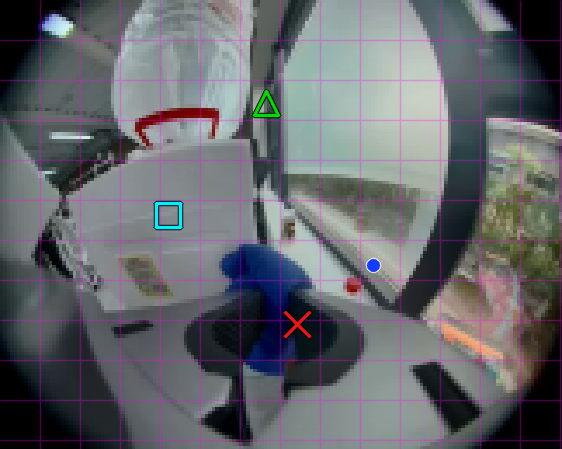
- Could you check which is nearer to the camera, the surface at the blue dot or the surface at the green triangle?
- The surface at the blue dot
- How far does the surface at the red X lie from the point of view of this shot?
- 2.7 in
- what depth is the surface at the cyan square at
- 3.9 in
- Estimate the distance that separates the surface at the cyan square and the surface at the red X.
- 5.2 in
